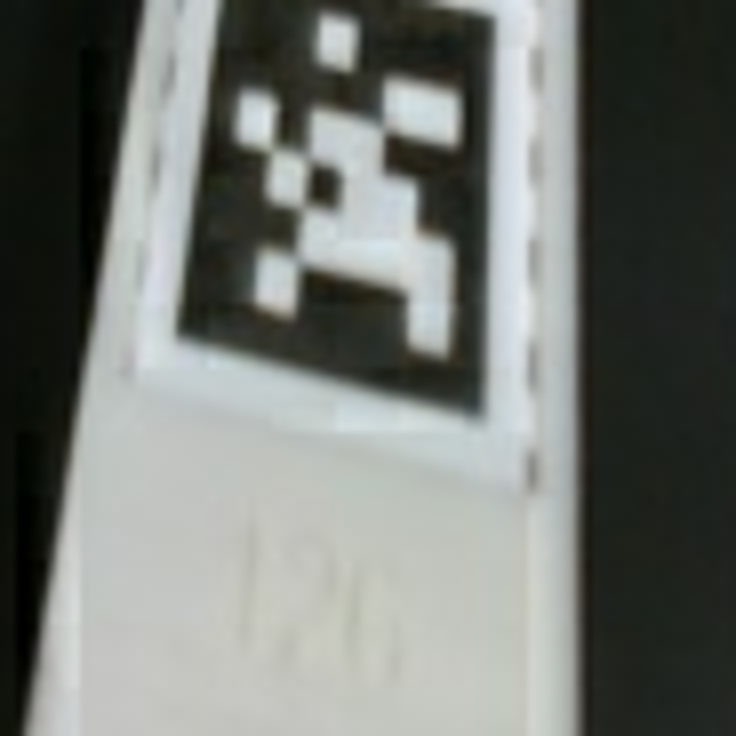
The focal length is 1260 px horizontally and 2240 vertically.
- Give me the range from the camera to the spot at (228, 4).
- 8.5 cm
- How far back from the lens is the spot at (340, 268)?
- 7.9 cm
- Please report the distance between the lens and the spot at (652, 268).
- 12.4 cm
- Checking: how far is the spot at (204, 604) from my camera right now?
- 7.0 cm
